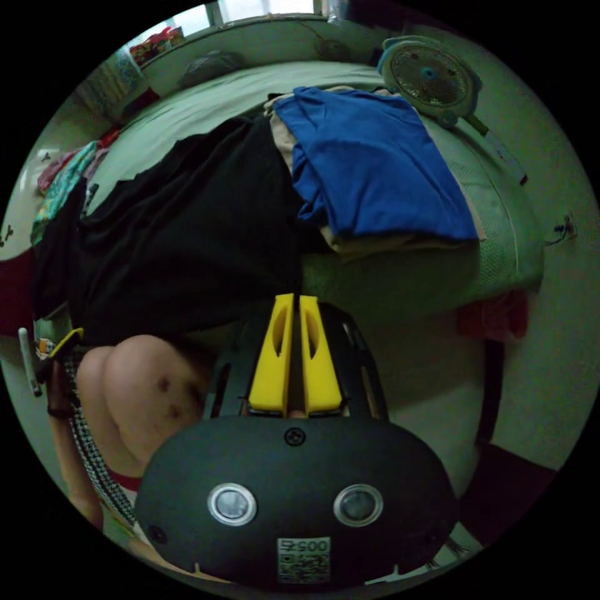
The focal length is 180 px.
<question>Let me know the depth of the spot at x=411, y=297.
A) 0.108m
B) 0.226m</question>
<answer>B</answer>
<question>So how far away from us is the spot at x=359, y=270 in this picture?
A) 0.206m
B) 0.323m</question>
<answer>A</answer>
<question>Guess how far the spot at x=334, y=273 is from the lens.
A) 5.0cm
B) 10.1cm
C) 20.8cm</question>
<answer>C</answer>
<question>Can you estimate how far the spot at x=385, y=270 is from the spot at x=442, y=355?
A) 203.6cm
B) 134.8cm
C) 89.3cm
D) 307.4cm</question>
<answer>C</answer>
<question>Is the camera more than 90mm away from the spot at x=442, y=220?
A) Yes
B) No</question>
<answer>A</answer>
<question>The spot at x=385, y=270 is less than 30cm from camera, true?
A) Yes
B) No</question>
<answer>A</answer>
